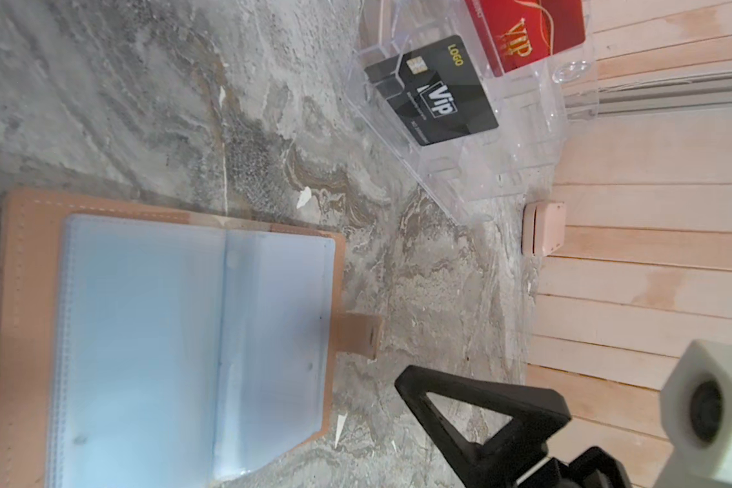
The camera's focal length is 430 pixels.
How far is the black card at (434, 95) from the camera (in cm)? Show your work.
True size ~ 5.1 cm
Edge pixels: (396, 111), (478, 79)
Size in pixels = sqrt((478 - 396)**2 + (111 - 79)**2) = 88 px
Depth = focal length * true size / size in pixels = 430 * 5.1 / 88 = 24.9 cm
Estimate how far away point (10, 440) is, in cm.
10.9
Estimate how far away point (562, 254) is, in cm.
75.7
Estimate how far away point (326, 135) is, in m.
0.222
